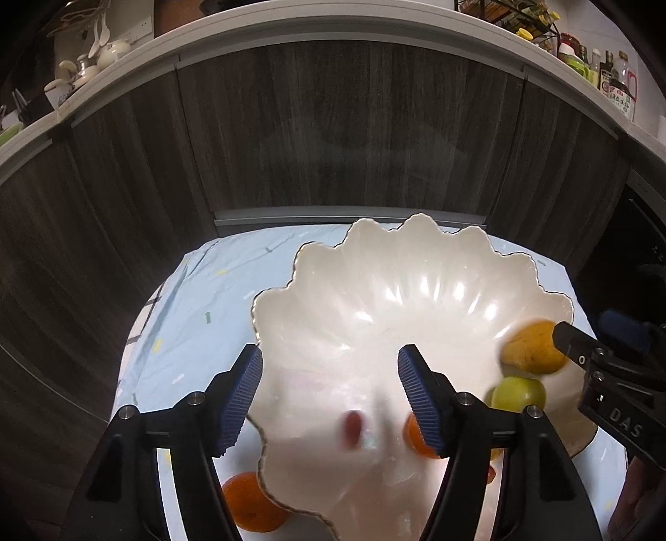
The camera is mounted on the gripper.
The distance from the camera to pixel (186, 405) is 6.9 centimeters.
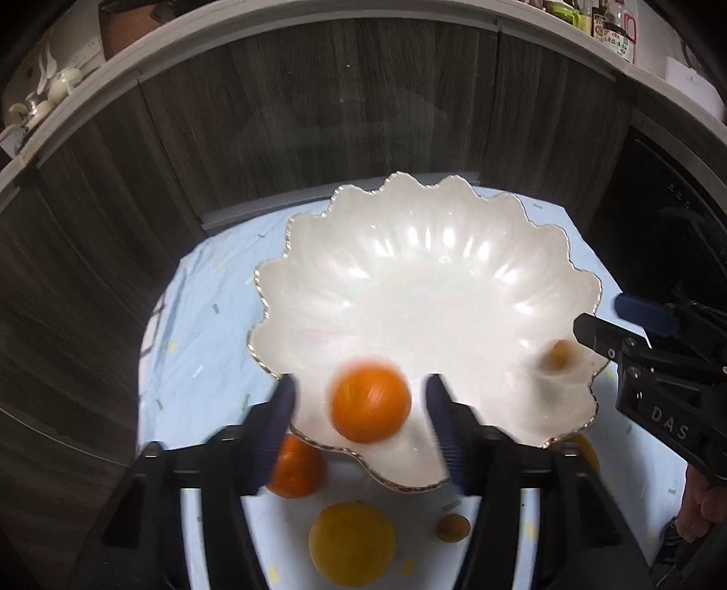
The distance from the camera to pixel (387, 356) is 22.8 centimeters.
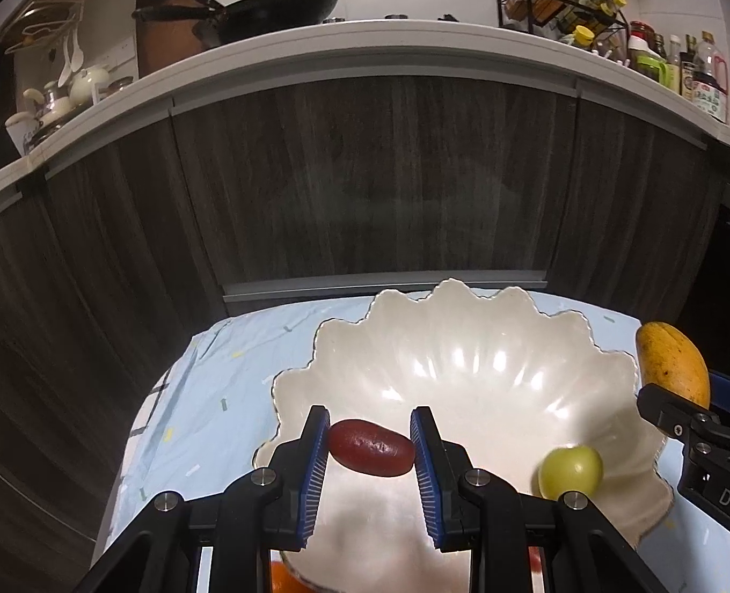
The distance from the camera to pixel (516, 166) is 42.5 centimeters.
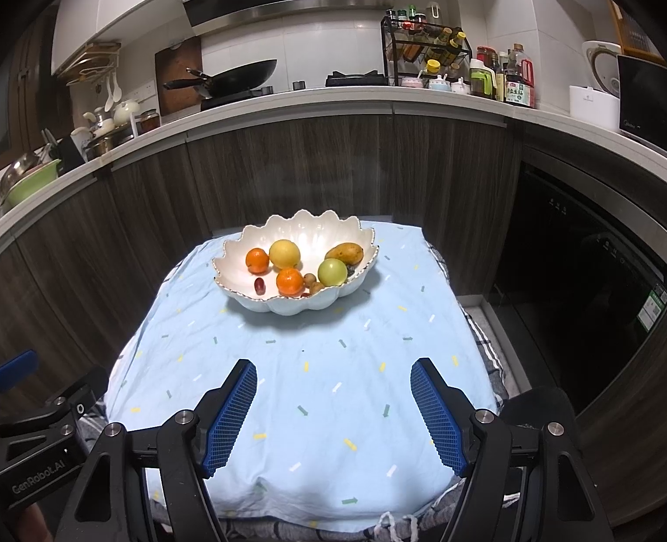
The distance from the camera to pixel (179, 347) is 35.9 centimeters.
